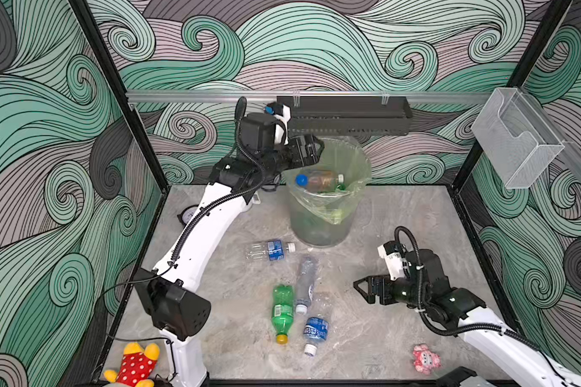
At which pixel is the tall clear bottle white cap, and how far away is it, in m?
(309, 268), 0.983 m
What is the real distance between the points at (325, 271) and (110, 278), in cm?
65.7
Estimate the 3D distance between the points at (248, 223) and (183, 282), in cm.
66.1
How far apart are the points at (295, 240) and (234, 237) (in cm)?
21.3
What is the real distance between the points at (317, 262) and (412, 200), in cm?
46.6
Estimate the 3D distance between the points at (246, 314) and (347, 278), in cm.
32.6
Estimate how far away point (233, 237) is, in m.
1.083
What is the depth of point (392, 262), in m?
0.744
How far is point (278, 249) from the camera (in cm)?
97.9
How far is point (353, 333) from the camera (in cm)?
86.1
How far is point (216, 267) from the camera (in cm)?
100.5
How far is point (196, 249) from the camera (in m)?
0.484
